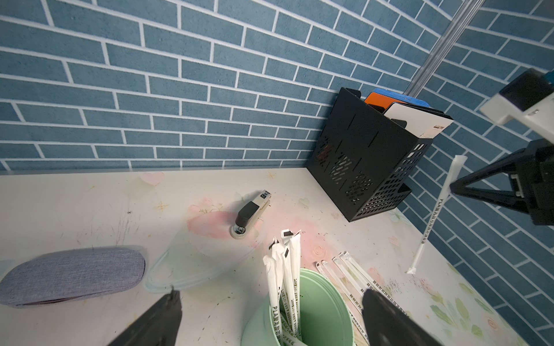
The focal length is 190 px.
What distance is the grey oval fabric case at (78, 274) from the robot's fingertips in cm? Leave out the unit.
Answer:
35.3
